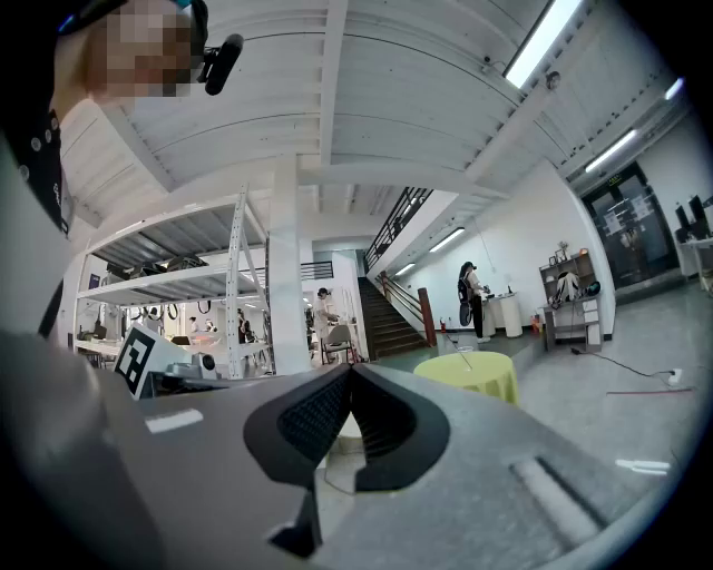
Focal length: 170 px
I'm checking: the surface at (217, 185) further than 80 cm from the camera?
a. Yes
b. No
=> a
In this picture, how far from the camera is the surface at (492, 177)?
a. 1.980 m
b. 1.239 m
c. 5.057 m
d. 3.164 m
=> a
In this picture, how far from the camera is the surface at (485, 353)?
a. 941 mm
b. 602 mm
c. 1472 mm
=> a
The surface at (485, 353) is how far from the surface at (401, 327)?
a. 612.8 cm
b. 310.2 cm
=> b
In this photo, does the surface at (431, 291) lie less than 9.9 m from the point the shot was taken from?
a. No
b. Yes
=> b
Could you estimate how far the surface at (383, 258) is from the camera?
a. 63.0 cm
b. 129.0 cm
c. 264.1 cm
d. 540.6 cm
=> d
